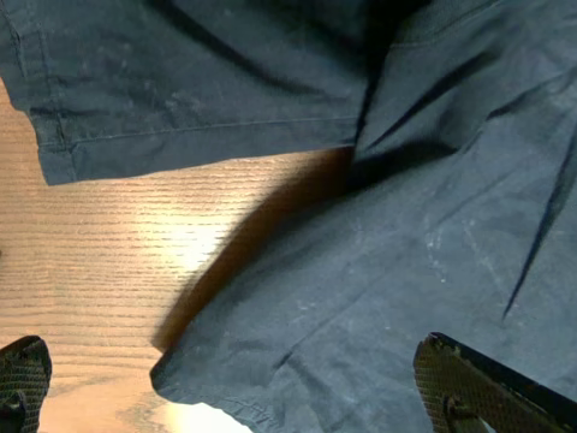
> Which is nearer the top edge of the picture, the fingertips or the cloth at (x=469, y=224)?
the cloth at (x=469, y=224)
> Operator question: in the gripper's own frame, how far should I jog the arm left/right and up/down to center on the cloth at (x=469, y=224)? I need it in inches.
right by 5.2, down by 1.0
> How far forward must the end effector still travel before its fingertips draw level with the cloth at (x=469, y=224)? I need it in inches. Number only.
4.8
